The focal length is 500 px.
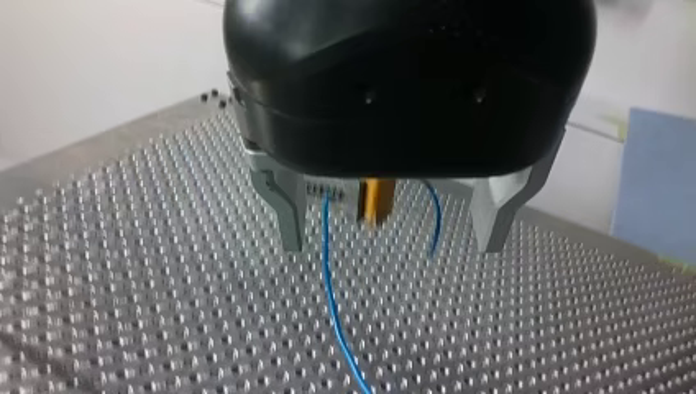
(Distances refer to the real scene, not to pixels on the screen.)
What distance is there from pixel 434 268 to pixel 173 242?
0.26 metres

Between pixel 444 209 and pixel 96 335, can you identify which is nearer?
pixel 96 335

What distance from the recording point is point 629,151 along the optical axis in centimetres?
104.0

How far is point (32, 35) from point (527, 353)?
158.8cm

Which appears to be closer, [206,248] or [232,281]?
[232,281]

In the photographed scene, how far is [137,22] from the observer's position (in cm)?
130.7

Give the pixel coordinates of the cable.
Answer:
(330, 288)

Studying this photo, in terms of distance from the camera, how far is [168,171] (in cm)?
55.1

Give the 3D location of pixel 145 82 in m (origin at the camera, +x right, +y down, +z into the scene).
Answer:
(-0.572, -0.346, 1.387)

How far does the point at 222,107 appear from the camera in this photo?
74.9cm

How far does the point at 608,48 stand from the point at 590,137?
190 millimetres

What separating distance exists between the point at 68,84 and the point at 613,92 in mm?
1458

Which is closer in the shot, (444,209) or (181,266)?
(181,266)

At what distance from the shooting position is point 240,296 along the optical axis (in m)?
0.41

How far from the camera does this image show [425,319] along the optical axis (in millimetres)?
450

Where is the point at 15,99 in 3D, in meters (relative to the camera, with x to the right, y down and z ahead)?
(-1.051, -0.339, 1.561)

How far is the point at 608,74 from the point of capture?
3.582 feet

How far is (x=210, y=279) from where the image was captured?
41.9cm
